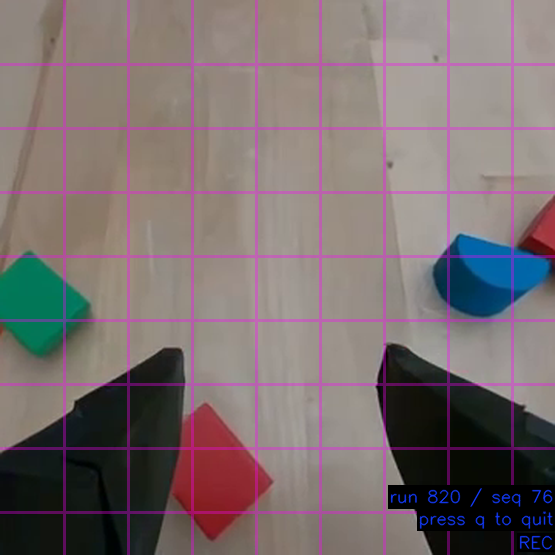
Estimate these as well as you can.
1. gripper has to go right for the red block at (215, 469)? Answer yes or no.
no
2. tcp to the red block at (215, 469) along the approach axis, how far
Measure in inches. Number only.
1.9
